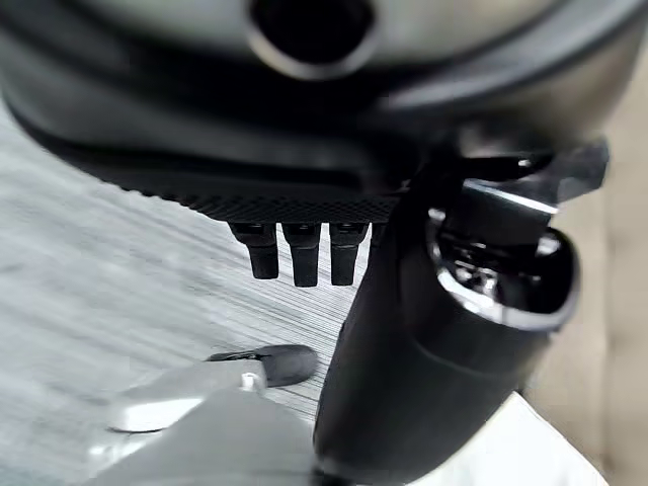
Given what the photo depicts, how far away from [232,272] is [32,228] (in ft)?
1.08

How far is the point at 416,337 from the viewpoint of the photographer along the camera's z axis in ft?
0.21

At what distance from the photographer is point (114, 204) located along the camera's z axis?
54.9 centimetres

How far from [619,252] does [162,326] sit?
0.78 metres

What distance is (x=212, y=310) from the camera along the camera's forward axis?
55.8cm

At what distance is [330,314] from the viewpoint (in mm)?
608

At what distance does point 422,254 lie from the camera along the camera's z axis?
0.06 meters

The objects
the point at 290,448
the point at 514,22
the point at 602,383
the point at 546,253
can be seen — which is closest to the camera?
the point at 514,22

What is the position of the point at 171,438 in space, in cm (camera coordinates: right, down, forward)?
(-10.4, 11.5, 19.2)

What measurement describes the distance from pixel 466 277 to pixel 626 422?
55.4 centimetres

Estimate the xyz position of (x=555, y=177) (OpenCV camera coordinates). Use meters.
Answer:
(0.043, -0.015, 0.061)

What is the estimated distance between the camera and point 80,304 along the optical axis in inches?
20.18

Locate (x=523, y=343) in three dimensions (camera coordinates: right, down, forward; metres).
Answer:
(0.035, 0.017, 0.058)

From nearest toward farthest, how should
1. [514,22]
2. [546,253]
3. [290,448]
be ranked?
[514,22], [546,253], [290,448]

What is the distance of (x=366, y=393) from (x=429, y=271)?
0.04 m

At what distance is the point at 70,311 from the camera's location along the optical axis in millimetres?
508

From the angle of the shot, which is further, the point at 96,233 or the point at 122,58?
the point at 96,233

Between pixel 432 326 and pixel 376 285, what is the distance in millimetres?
17

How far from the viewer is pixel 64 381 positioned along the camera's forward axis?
492mm

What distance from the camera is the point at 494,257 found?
6.3 cm

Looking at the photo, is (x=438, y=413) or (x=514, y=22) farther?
(x=438, y=413)

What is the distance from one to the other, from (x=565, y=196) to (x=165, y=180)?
83mm

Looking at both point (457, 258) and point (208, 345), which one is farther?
point (208, 345)
